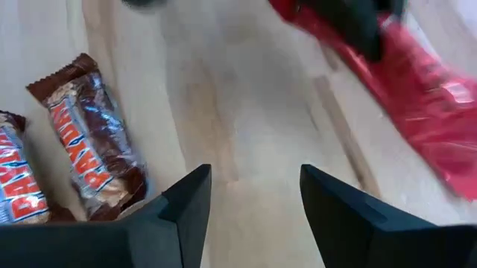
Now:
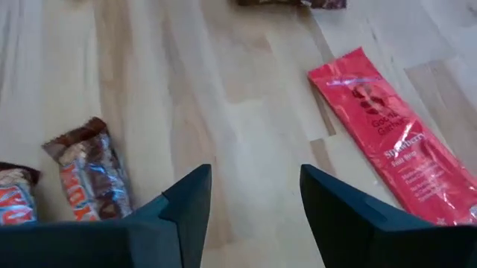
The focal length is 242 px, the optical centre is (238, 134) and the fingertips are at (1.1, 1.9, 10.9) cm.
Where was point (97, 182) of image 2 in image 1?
[90, 119]
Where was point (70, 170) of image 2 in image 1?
[60, 108]
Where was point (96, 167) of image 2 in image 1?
[89, 107]
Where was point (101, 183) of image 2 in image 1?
[95, 120]
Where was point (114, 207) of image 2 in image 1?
[111, 144]
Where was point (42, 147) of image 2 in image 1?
[27, 89]
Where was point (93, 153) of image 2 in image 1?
[84, 91]
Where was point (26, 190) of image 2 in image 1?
[11, 132]
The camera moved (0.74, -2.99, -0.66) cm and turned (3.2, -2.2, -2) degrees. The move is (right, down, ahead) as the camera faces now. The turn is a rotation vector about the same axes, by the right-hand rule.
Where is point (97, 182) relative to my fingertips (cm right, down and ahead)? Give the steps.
Match in image 1: (90, 119)
Lens distortion: small
Corrected for the turn = (90, 119) rotated by (-3.2, 2.2, 2) degrees = (103, 128)
Parallax in y = 128 − 182 = -54 px
Pixels from centre = 128 − 134 = -6 px
Depth = (focal length × move down − pixels from centre × move ahead) ÷ parallax = (242 × (-2.99) − (-6) × (-0.66)) ÷ (-54) = (-723.58 − 3.96) ÷ (-54) = -727.54 ÷ (-54) = 13.5 cm
Right of the camera = (x − centre x) × depth ÷ focal length = (97 − 238) × 13.5 ÷ 242 = -7.9 cm
Down from the camera = (y − centre y) × depth ÷ focal length = (182 − 134) × 13.5 ÷ 242 = 2.7 cm
Offset = (right, down, depth) − fingertips = (-7.9, 2.7, 13.5) − (1.1, 1.9, 10.9) = (-9.0, 0.8, 2.6) cm
Would the fingertips close on that exact spot? no
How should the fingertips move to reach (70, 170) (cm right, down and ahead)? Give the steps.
Match in image 1: (60, 108)
Lens distortion: small
Corrected for the turn = (60, 108) rotated by (-3.2, 2.2, 2) degrees = (76, 116)
Parallax in y = 116 − 170 = -54 px
Pixels from centre = 116 − 134 = -18 px
Depth = (focal length × move down − pixels from centre × move ahead) ÷ parallax = (242 × (-2.99) − (-18) × (-0.66)) ÷ (-54) = (-723.58 − 11.88) ÷ (-54) = -735.46 ÷ (-54) = 13.6 cm
Right of the camera ≈ -9.6 cm
Down from the camera ≈ 2.0 cm
Offset = (right, down, depth) − fingertips = (-9.6, 2.0, 13.6) − (1.1, 1.9, 10.9) = (-10.7, 0.1, 2.7) cm
Would the fingertips close on that exact spot? no
